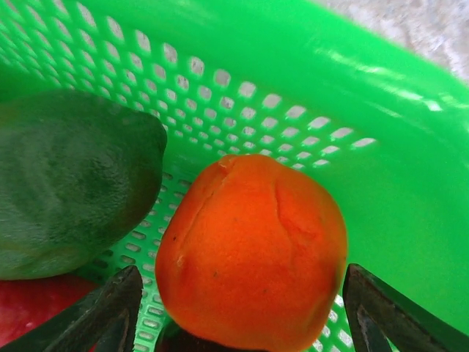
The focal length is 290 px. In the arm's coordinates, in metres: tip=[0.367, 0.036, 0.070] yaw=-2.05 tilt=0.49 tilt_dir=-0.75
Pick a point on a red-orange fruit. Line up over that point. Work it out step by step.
Red-orange fruit: at (253, 249)
Spot straight below the gripper: (243, 281)
Offset right in the picture ≈ 0.003 m
Offset up in the picture ≈ 0.012 m
Picture right, in the arm's axes = (cos(yaw), sin(yaw)) = (cos(-2.05), sin(-2.05)) = (-0.461, -0.887)
Picture up, in the arm's axes = (-sin(yaw), cos(yaw)) = (0.887, -0.461)
Move = offset right * picture right + offset up * picture up = 0.003 * (-0.461, -0.887) + 0.012 * (0.887, -0.461) = (0.009, -0.008) m
New position = tip + move = (0.367, 0.036) + (0.009, -0.008) = (0.376, 0.028) m
Length of the move = sqrt(0.009^2 + (-0.008)^2) = 0.012 m
Lined up before moving (within 0.02 m)? 0.012 < 0.02, so yes
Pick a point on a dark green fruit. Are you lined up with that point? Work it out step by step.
Dark green fruit: at (73, 183)
Spot straight below the gripper: (243, 281)
Offset right in the picture ≈ -0.052 m
Offset up in the picture ≈ 0.033 m
Picture right, in the arm's axes = (cos(yaw), sin(yaw)) = (cos(-2.05), sin(-2.05)) = (-0.461, -0.887)
Picture up, in the arm's axes = (-sin(yaw), cos(yaw)) = (0.887, -0.461)
Move = offset right * picture right + offset up * picture up = -0.052 * (-0.461, -0.887) + 0.033 * (0.887, -0.461) = (0.053, 0.031) m
New position = tip + move = (0.367, 0.036) + (0.053, 0.031) = (0.420, 0.067) m
Length of the move = sqrt(0.053^2 + 0.031^2) = 0.061 m
Lined up (within 0.02 m)? 0.061 >= 0.02, so no
